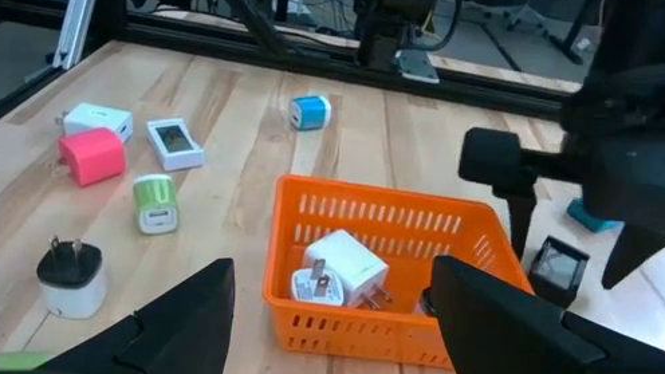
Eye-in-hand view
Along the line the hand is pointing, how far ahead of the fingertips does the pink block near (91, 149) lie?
9 inches
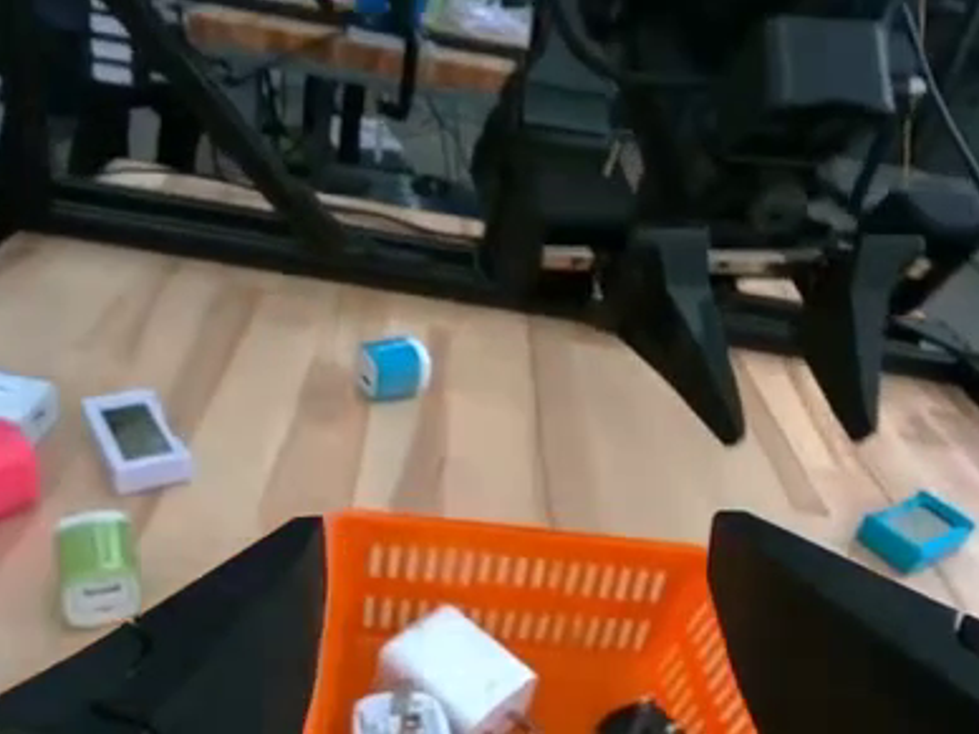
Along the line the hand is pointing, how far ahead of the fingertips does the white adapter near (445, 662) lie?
6 inches
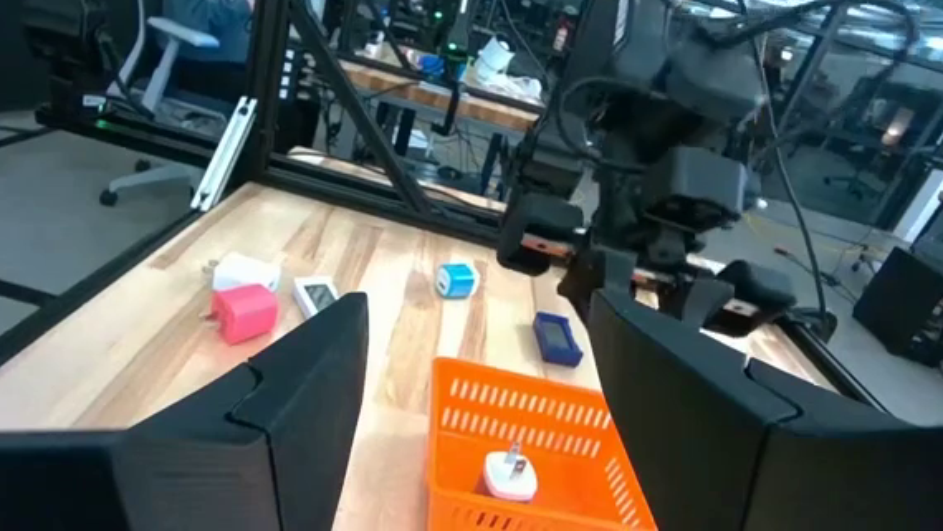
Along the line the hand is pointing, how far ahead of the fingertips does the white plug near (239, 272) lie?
13 inches
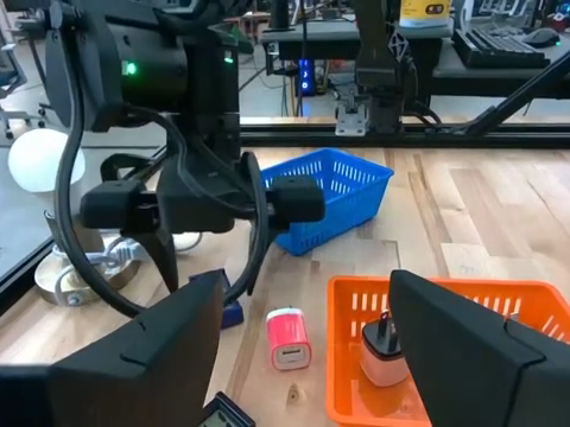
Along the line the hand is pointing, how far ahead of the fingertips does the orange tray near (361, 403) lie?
4 inches
